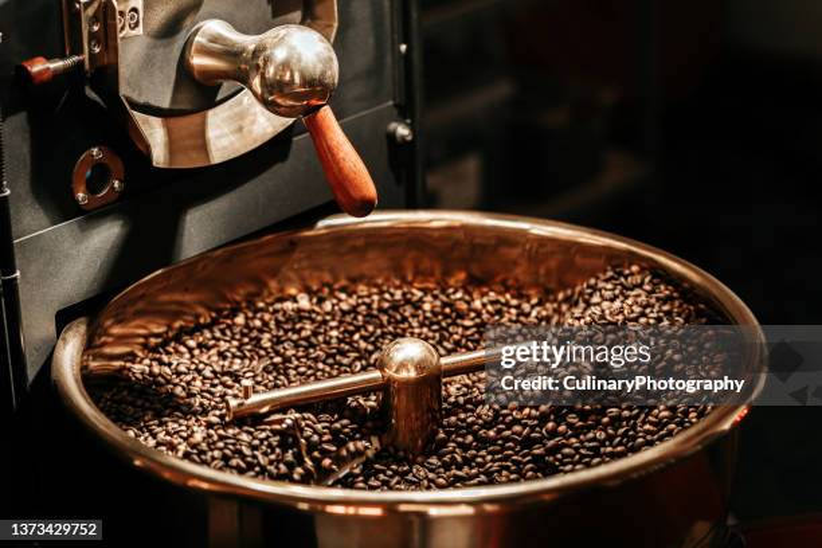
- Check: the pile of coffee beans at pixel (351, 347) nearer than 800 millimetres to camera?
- no
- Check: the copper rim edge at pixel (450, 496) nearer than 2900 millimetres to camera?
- yes
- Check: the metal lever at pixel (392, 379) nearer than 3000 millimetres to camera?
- yes
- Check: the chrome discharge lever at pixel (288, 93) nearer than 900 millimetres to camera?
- no
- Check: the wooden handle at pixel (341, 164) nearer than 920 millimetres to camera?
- no
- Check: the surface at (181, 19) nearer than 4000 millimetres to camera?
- yes
